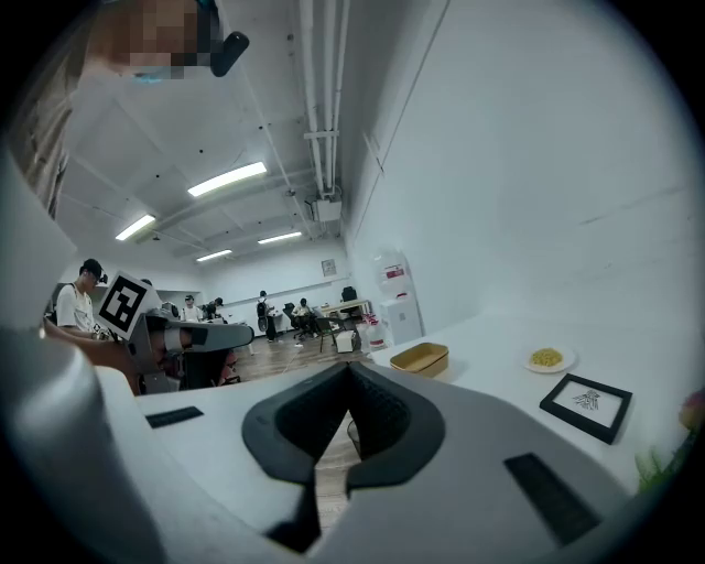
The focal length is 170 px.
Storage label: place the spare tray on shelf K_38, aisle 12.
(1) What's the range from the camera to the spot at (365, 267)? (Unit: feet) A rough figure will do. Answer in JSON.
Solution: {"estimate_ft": 11}
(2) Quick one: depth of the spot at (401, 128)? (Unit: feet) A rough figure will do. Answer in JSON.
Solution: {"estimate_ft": 3}
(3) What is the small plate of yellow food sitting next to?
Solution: A black-framed picture
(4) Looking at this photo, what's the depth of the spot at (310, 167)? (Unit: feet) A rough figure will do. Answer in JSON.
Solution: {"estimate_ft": 10}
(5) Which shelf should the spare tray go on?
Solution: The spare tray should go on shelf K_38.
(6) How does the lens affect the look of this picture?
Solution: Fisheye distortion with dark corners
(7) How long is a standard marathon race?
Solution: A standard marathon is about 42.2 kilometres long.
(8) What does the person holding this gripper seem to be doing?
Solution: Possibly tabletop handling with a gripper
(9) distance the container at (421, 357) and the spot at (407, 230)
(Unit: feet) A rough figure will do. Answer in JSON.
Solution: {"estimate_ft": 4}
